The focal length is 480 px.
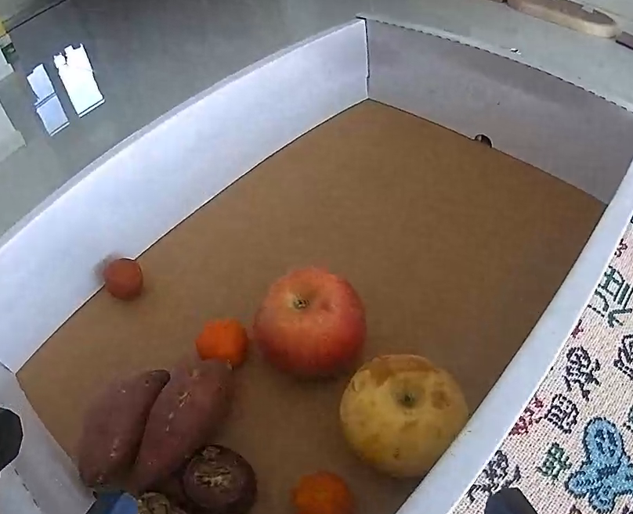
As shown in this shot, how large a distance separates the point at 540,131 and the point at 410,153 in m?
0.121

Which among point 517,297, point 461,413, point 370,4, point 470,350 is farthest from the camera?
point 370,4

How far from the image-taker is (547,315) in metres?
0.194

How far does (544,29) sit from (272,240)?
2.359 m

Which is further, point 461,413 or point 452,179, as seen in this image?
point 452,179

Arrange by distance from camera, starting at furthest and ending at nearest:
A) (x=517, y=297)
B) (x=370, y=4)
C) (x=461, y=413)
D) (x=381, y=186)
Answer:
1. (x=370, y=4)
2. (x=381, y=186)
3. (x=517, y=297)
4. (x=461, y=413)

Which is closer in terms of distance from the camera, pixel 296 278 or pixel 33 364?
pixel 296 278

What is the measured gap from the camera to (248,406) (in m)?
0.270

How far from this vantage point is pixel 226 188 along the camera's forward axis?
418 millimetres

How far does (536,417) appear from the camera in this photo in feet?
0.861

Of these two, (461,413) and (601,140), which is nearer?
(461,413)

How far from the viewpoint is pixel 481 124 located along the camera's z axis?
0.433 metres

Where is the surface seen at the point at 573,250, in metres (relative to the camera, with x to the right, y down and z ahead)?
(0.199, -0.013, 0.339)

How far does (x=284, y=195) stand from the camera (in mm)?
402

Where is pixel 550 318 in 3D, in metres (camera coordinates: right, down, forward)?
(0.102, 0.023, 0.193)

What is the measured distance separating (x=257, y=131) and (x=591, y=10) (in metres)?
2.677

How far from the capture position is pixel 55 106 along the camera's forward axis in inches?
78.19

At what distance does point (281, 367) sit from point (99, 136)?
5.600 feet

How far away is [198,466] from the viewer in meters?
0.229

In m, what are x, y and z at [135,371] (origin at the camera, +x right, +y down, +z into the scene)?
(-0.121, 0.073, 0.299)

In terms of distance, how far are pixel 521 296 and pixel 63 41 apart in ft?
11.321

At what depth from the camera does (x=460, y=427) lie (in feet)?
0.702

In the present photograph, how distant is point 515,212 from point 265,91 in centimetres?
22.7
